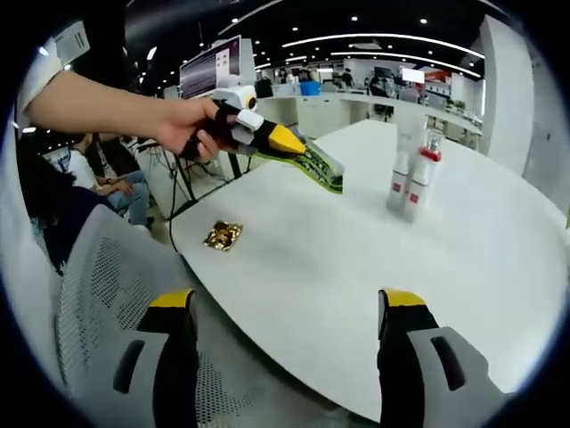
Can you measure the small gold foil packet @ (223,235) to the sachet @ (313,166)?
A: 0.206 m
B: 0.146 m
C: 0.104 m
D: 0.073 m
A
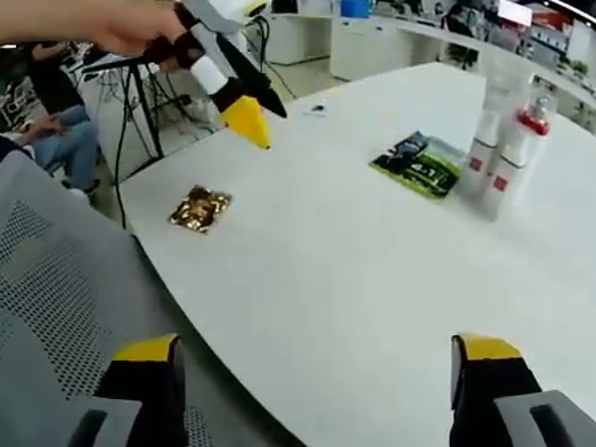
Can you measure the bottles @ (503,162) to the spot at pixel (225,157)?
A: 0.704 m
B: 0.364 m
B
